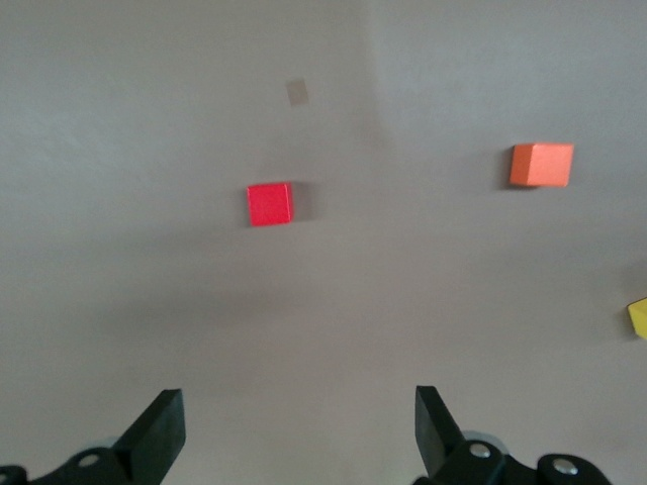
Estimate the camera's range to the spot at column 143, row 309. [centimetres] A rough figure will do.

55 centimetres

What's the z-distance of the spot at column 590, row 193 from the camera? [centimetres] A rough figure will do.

51 centimetres

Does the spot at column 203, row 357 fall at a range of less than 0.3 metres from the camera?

No

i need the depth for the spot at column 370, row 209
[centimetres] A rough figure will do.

52 centimetres

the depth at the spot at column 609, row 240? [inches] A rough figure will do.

21 inches

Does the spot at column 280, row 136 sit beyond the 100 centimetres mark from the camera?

No

